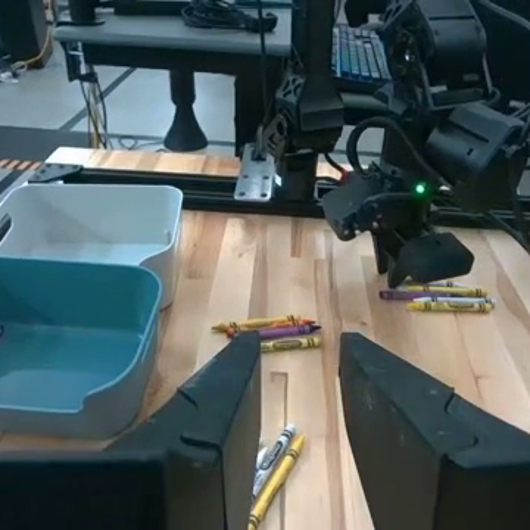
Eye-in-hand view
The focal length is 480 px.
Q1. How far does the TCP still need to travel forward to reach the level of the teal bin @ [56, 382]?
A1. 26.7 centimeters.

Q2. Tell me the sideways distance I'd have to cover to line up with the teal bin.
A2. 19.2 centimeters to the left.

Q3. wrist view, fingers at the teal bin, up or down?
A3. Down.

